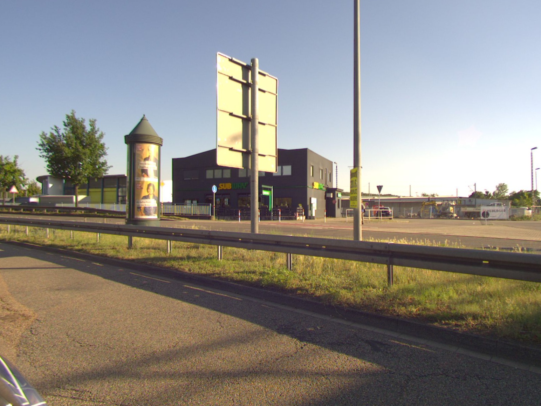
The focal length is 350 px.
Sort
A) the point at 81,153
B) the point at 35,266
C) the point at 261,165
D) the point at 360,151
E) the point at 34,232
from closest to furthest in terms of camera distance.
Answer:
the point at 360,151, the point at 35,266, the point at 261,165, the point at 34,232, the point at 81,153

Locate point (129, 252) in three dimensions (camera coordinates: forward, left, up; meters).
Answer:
(10.08, 3.97, -1.34)

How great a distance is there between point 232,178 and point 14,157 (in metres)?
25.3

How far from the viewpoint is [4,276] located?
7.68 meters

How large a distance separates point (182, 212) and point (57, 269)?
24.2m

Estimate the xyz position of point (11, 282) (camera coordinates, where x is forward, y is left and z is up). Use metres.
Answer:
(7.07, 5.02, -1.50)

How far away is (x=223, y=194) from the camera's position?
41.2 metres

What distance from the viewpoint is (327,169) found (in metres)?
44.2

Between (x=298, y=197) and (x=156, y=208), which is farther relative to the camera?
(x=298, y=197)

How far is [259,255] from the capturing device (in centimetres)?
881

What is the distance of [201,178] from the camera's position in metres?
42.4

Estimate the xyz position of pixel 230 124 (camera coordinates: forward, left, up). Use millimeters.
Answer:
(9844, 1123, 2138)

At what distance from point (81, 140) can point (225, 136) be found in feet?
102

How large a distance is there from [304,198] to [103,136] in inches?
852

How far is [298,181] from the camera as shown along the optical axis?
37.1m

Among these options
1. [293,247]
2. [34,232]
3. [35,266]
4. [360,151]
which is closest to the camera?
[293,247]

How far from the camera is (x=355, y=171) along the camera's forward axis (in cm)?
804

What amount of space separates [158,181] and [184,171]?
89.6 ft

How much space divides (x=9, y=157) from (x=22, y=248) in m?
36.7

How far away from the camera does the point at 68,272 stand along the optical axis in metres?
8.01

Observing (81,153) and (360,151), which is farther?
(81,153)

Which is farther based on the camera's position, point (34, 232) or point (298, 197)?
point (298, 197)

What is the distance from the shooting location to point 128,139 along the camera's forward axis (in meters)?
16.5
